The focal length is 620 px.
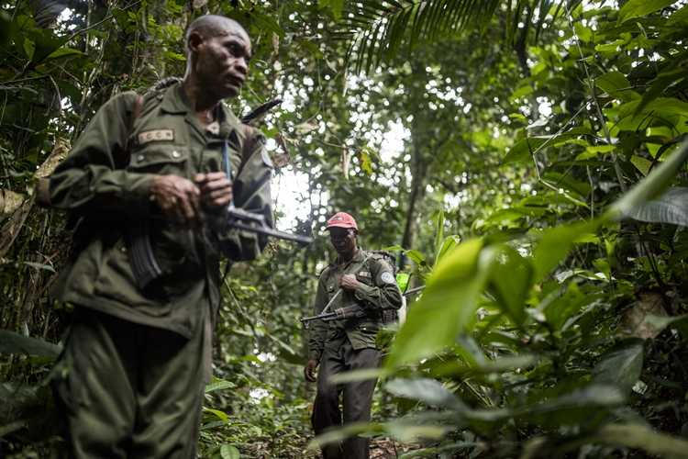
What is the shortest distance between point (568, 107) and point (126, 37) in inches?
155

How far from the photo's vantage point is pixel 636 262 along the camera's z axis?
9.88ft

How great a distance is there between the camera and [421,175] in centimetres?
1018

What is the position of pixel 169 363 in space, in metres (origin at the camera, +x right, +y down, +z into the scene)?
(-0.54, 0.41, 1.92)

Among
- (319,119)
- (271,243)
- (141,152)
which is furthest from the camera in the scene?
(319,119)

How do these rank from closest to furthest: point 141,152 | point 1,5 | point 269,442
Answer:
1. point 141,152
2. point 1,5
3. point 269,442

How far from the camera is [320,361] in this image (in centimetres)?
522

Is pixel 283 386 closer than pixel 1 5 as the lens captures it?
No

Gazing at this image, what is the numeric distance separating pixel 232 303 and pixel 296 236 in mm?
4243

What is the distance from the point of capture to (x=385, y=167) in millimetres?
9656

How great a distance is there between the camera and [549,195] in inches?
120

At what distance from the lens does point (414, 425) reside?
138cm

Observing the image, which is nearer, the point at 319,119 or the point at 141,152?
the point at 141,152

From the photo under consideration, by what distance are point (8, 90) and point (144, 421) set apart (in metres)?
2.00

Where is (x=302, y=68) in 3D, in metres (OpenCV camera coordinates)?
(-0.45, -1.74, 6.70)

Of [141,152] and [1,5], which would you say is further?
[1,5]

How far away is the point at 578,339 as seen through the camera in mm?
2047

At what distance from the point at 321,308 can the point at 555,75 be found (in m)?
3.10

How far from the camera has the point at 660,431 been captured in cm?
250

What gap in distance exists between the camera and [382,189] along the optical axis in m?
10.0

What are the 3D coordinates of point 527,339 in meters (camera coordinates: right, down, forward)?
(0.59, 0.35, 1.98)

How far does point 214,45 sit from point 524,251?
7.30ft

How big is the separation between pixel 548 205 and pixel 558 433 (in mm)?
1287
